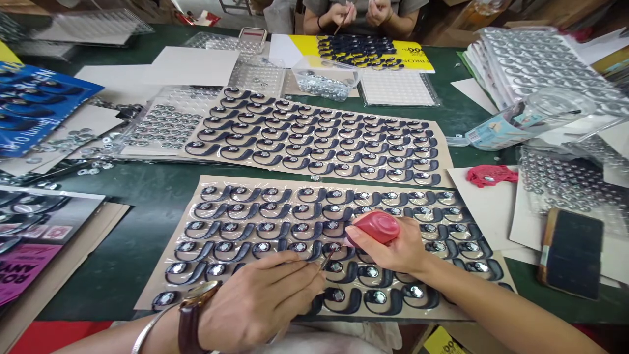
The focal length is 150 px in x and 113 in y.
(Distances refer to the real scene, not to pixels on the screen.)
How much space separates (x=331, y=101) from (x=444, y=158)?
13.47 inches

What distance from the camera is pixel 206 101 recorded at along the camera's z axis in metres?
0.341

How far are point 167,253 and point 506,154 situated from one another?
2.379 ft

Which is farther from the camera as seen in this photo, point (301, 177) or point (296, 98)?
point (296, 98)

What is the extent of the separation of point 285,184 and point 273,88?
0.338 metres

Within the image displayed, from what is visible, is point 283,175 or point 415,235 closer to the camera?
point 415,235

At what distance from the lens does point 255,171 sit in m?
0.309

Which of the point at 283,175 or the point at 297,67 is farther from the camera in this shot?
the point at 297,67

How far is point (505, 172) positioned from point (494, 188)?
0.181ft

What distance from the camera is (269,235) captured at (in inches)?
9.96

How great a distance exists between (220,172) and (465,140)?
1.879ft

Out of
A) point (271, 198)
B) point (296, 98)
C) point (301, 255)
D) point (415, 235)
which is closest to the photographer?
point (415, 235)

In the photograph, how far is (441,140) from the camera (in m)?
0.362

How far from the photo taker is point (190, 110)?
0.325 metres

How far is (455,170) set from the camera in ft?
1.057

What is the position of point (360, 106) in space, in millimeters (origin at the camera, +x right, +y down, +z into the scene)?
(108, -250, 422)

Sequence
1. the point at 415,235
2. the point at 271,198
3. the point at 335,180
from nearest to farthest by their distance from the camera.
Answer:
1. the point at 415,235
2. the point at 271,198
3. the point at 335,180

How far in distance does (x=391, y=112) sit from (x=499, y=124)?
0.222m

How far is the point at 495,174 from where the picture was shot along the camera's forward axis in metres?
0.314

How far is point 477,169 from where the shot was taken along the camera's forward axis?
0.318 m

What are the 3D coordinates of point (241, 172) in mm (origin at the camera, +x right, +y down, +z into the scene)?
(-157, -6, 304)

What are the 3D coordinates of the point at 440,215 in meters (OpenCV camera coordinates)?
(0.226, 0.101, 0.288)

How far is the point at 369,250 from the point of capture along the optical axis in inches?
6.68
